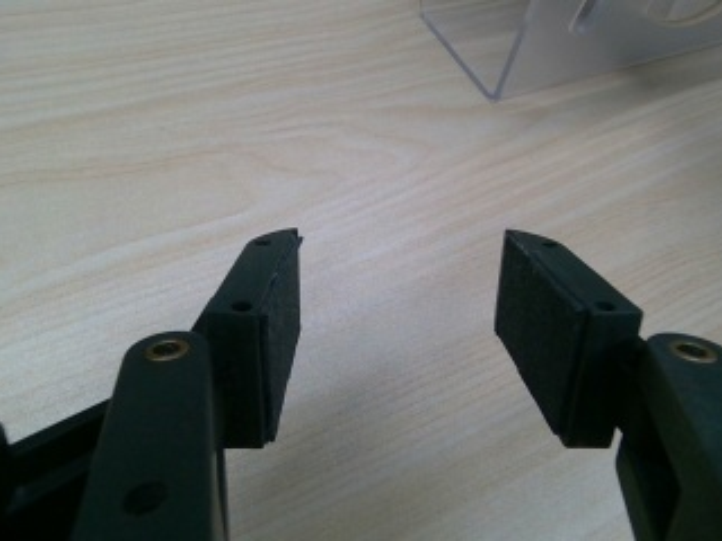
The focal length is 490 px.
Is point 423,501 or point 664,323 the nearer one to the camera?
point 423,501

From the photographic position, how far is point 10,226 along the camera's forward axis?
0.483 feet

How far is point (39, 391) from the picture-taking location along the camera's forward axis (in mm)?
124

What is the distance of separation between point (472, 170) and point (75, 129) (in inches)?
5.51

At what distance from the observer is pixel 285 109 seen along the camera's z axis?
0.18m

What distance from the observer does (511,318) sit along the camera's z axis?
10.3cm

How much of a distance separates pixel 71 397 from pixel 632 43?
242 millimetres

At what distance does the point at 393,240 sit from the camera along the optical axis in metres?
0.16

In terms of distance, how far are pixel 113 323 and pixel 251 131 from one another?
8.2 centimetres

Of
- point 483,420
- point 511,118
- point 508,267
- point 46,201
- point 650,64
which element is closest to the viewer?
point 508,267

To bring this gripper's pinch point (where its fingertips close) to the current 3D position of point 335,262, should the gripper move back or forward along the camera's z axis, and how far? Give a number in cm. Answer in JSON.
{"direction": "forward", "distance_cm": 4.1}

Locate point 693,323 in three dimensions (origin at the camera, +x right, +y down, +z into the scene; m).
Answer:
(0.107, 0.017, 0.155)

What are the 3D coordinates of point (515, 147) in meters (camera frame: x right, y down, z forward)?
(0.060, -0.047, 0.188)

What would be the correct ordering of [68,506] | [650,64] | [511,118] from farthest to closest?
[650,64] > [511,118] > [68,506]

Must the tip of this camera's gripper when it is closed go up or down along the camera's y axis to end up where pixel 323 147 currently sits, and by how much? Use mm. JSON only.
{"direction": "up", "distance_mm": 46}

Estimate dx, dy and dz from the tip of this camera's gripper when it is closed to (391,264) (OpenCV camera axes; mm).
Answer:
(-2, -4, 43)

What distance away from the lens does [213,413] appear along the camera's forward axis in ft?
0.21

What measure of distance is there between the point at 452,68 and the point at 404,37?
0.03 metres

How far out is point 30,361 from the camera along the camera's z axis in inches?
5.03

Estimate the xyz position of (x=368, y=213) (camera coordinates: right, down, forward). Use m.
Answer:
(0.003, -0.019, 0.164)

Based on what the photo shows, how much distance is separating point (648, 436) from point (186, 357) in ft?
0.22

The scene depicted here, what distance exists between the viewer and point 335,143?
0.585 feet

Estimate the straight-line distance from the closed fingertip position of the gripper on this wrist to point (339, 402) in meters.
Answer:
0.04

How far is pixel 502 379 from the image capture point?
13.9 centimetres

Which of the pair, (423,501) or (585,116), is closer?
(423,501)

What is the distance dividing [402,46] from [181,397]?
19.2 cm
